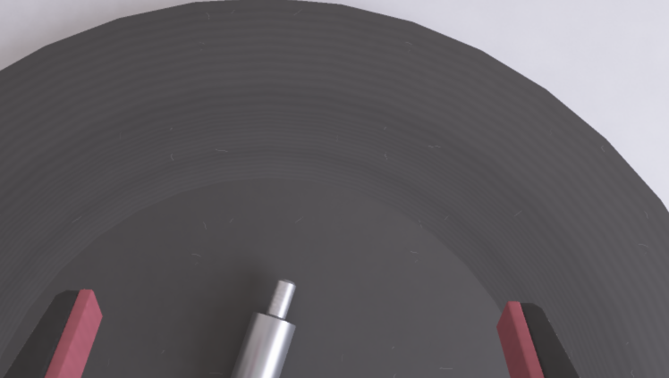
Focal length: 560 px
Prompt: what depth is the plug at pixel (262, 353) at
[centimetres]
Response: 14.3 cm

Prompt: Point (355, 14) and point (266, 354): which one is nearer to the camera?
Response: Point (266, 354)

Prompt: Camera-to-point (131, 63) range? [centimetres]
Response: 16.7 cm

